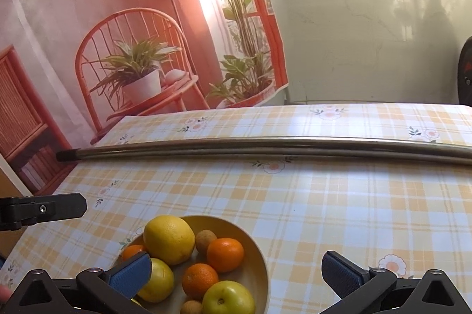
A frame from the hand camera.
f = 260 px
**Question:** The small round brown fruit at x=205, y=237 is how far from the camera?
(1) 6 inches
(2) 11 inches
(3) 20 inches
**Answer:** (2) 11 inches

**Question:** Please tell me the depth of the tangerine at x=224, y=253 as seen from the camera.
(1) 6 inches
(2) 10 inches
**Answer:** (2) 10 inches

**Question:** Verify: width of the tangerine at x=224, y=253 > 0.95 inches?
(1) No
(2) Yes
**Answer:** (2) Yes

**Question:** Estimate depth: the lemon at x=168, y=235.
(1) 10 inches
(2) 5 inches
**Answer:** (1) 10 inches

